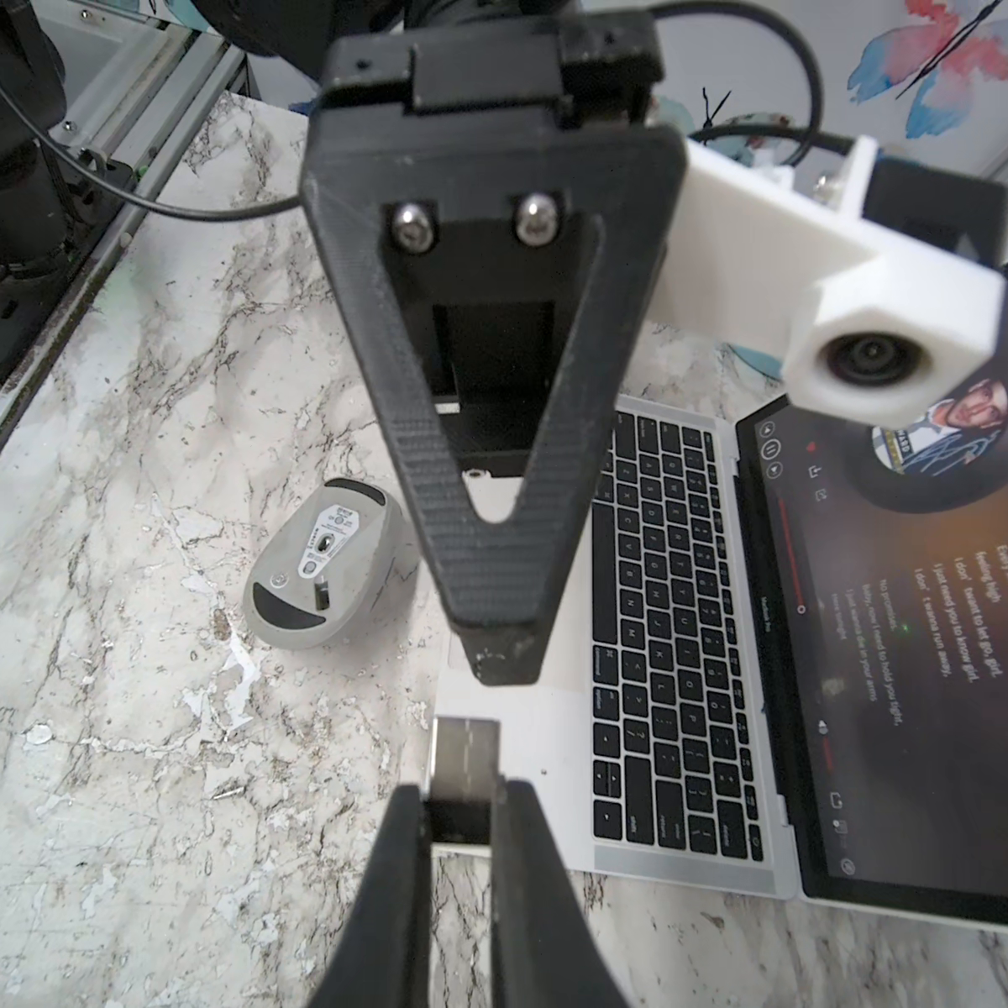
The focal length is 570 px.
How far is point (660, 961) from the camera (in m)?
0.287
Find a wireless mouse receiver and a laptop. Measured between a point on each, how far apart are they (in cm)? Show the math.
Wireless mouse receiver: pixel (317, 575), depth ≈ 29.6 cm
Laptop: pixel (894, 687), depth ≈ 29.9 cm
Offset across the image ≈ 30.9 cm
Depth offset = 29.9 − 29.6 = 0.3 cm
Total distance = √(offset across the image² + depth offset²) = √(30.9² + 0.3²) = 30.9 cm
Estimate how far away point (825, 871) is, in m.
0.299
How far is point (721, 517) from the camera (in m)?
0.409
